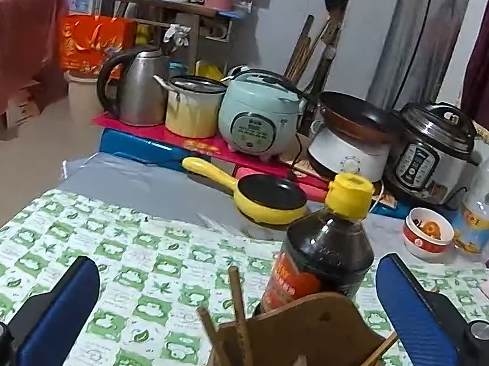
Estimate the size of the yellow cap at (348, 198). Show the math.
Real size ≈ 3.3 cm
Edge pixels: (343, 217), (355, 174)
Size in the image = sqrt((355 - 343)^2 + (217 - 174)^2) = 45 px
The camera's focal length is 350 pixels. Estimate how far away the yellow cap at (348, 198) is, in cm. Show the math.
Distance = focal length * real size / size in the image = 350 * 3.3 / 45 = 25.7 cm
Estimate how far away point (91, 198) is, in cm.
59.7
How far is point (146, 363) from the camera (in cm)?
32.3
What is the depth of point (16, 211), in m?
1.137
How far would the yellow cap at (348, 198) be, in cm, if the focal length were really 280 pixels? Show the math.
Distance = focal length * real size / size in the image = 280 * 3.3 / 45 = 20.5 cm
